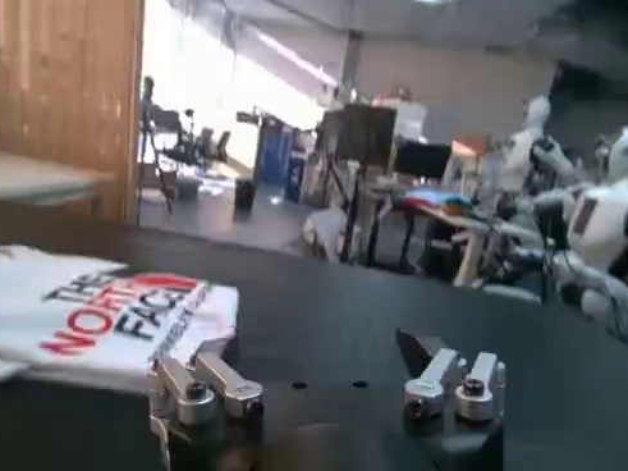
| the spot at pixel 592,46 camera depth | 661.4 cm. |
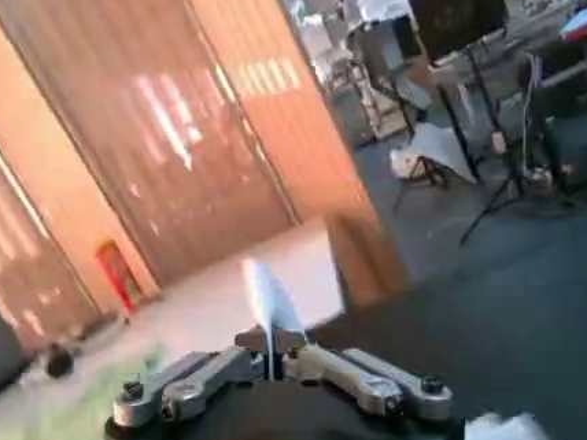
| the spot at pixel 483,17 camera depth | 209.9 cm. |
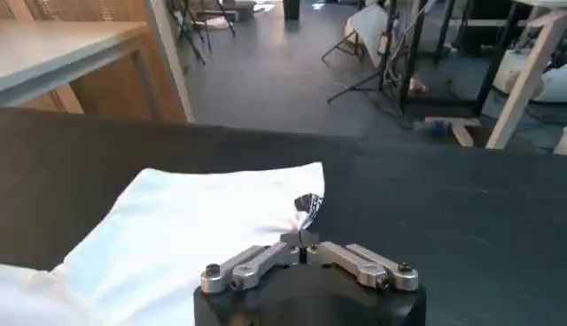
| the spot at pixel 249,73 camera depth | 279.4 cm. |
